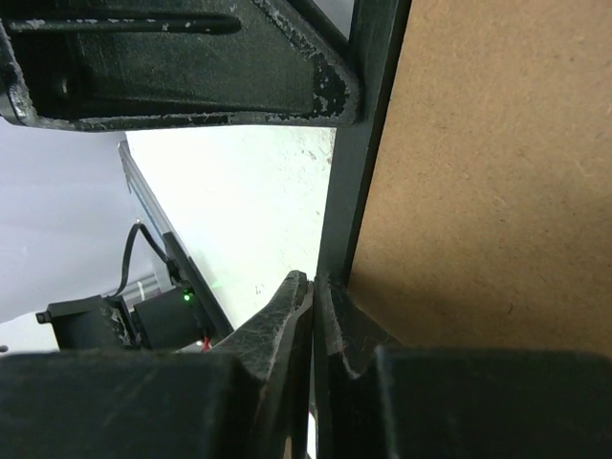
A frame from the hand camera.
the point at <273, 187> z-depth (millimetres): 208
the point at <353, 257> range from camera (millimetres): 147
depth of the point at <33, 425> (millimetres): 31
